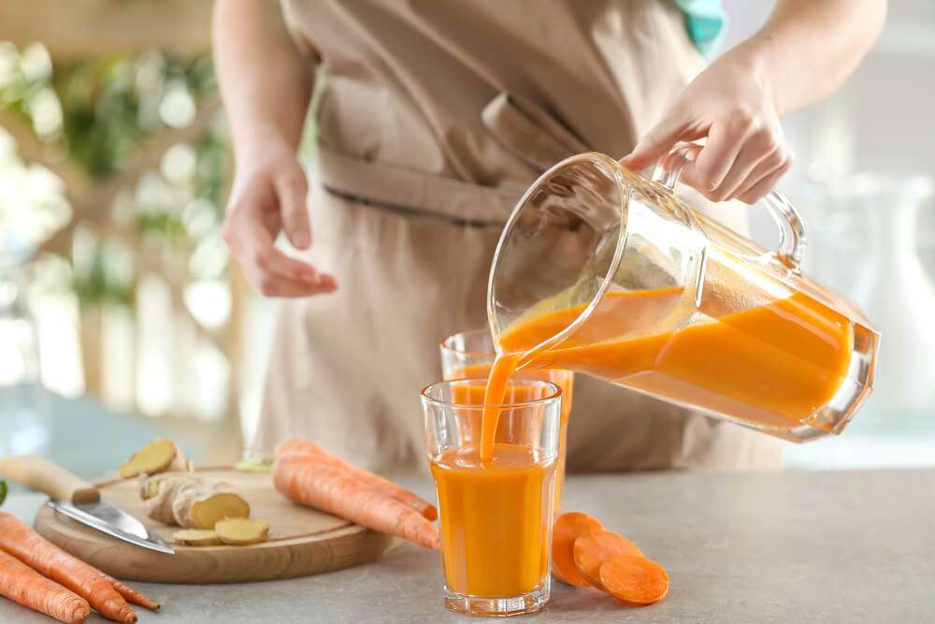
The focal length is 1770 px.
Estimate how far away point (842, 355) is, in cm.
99.6
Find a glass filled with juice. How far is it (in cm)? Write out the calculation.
Position in the image: (495, 492)
Endpoints: (483, 378), (500, 616)
Size in pixels = √((500 − 483)² + (616 − 378)²) = 239 px
Actual size ≈ 12.9 cm
Distance from the camera = focal length × actual size / size in pixels = 1770 × 12.9 / 239 = 95.5 cm
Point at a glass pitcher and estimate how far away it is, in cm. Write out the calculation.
Position in the image: (675, 302)
Endpoints: (504, 229), (871, 384)
Size in pixels = √((871 − 504)² + (384 − 229)²) = 398 px
Actual size ≈ 22.1 cm
Distance from the camera = focal length × actual size / size in pixels = 1770 × 22.1 / 398 = 98.3 cm
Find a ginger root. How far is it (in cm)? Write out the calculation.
Position in the image: (191, 500)
Endpoints: (139, 495), (249, 507)
Size in pixels = √((249 − 139)² + (507 − 495)²) = 111 px
Actual size ≈ 6.6 cm
Distance from the camera = focal length × actual size / size in pixels = 1770 × 6.6 / 111 = 105.2 cm
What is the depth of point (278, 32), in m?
1.374
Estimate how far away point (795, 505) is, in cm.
115.4
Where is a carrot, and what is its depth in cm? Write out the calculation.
Position in the image: (348, 499)
Endpoints: (273, 465), (438, 538)
Size in pixels = √((438 − 273)² + (538 − 465)²) = 180 px
Actual size ≈ 11.0 cm
Distance from the camera = focal length × actual size / size in pixels = 1770 × 11.0 / 180 = 108.2 cm
